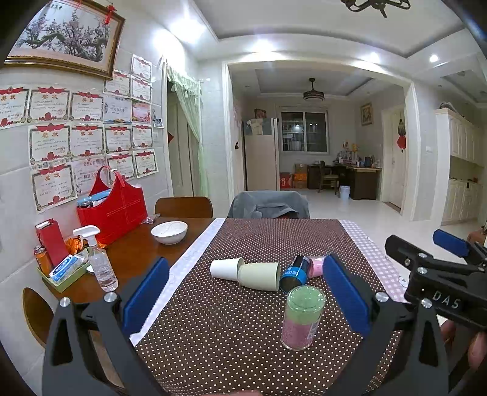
width of the white cup at (220, 268) in scene - 0.060 meters
which farther the red bag at (122, 210) vs the white cup at (220, 268) - the red bag
sensor-to-dotted brown cloth distance - 0.318 meters
